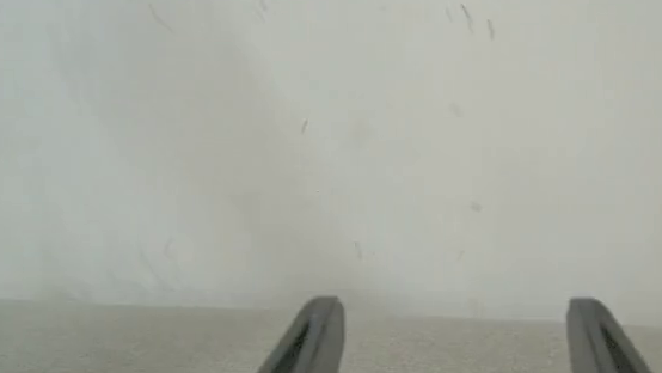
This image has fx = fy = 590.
Question: Kindly provide the distance between the wall @ (x=534, y=53) and the surface at (x=544, y=237).
Answer: Close to 16.3 cm.

Question: So which is further, the wall @ (x=534, y=53) or the surface at (x=239, y=32)?
Answer: The surface at (x=239, y=32) is farther.

Question: How far does the camera sit from the surface at (x=544, y=237)?
Answer: Maybe 50.3 cm.

Question: How much distance separates the camera from the surface at (x=232, y=334)?
Answer: Approximately 47.1 cm.

